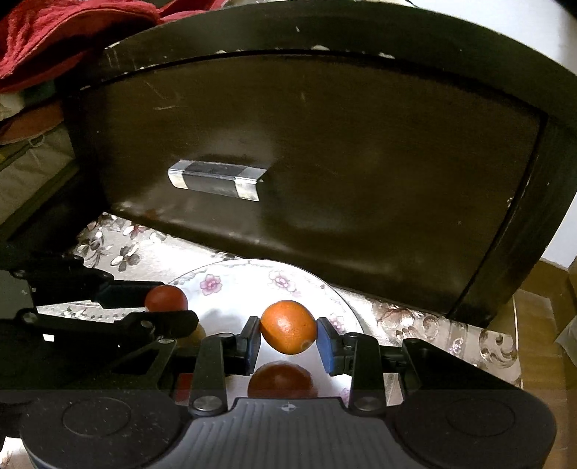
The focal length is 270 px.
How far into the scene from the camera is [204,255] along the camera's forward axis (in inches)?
10.67

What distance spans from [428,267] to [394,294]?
0.045m

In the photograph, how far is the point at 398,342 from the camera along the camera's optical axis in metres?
0.193

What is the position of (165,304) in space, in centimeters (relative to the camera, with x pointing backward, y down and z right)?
(-15.1, 4.1, -7.5)

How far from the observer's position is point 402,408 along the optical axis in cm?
4.9

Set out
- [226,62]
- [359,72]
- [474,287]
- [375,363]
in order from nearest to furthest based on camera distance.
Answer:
[375,363] → [359,72] → [226,62] → [474,287]

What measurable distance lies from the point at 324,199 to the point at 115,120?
230 millimetres

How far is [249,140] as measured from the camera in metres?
0.191

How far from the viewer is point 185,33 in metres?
0.146

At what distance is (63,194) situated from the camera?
30.3cm

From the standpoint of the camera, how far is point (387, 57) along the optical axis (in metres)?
0.119

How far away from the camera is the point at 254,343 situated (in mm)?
108

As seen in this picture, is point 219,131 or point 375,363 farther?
point 219,131

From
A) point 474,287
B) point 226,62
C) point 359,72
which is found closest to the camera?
point 359,72

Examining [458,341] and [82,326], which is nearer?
[82,326]

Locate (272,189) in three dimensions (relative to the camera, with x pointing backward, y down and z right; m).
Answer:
(-0.212, -0.035, -0.013)

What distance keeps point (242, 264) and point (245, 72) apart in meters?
0.151

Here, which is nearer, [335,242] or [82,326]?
[82,326]

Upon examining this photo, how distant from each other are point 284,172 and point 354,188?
5.2 centimetres

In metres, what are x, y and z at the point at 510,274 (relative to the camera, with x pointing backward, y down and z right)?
(-0.160, 0.027, 0.174)

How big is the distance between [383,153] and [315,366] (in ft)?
0.493

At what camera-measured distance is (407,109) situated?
0.135m

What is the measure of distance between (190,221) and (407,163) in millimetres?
219
